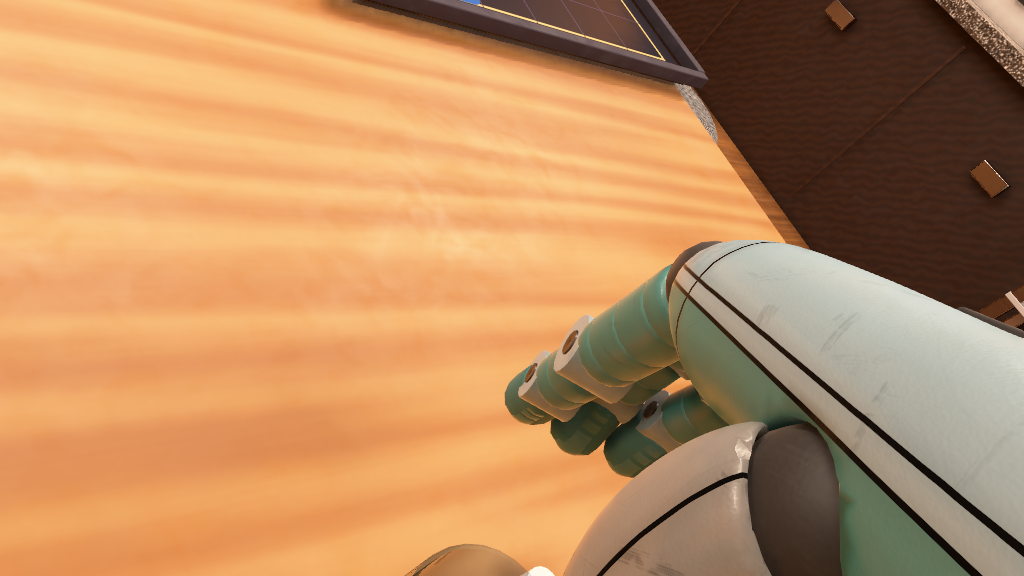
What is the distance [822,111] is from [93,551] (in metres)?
3.03

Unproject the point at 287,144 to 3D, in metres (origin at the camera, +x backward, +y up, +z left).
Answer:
(-0.487, 0.101, 0.158)

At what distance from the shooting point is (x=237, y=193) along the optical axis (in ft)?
1.43

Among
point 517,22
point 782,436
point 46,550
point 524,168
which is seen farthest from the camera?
point 517,22

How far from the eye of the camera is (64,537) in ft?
0.93

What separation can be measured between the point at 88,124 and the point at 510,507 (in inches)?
13.25

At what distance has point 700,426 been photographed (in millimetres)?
212

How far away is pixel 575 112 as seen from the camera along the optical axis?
75.4 centimetres

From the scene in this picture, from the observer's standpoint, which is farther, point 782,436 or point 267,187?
point 267,187

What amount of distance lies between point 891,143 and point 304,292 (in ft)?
9.04

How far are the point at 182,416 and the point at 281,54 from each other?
1.057 ft

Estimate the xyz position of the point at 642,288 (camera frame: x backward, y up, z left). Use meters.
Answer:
(-0.161, 0.000, -0.030)

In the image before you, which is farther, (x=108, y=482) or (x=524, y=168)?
(x=524, y=168)

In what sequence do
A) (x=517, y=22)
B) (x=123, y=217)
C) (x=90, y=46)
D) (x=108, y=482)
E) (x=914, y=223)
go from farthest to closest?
(x=914, y=223), (x=517, y=22), (x=90, y=46), (x=123, y=217), (x=108, y=482)

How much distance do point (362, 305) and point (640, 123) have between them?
50.8 cm

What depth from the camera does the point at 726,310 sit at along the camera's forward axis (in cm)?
11.3

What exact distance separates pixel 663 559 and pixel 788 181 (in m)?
3.12

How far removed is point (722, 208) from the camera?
808 millimetres

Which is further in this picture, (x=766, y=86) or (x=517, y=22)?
(x=766, y=86)

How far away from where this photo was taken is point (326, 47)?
580 mm

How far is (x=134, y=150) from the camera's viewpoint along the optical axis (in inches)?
16.32

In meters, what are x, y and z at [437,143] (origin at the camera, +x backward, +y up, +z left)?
(-0.583, 0.122, 0.063)

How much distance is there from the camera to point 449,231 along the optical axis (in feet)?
1.72
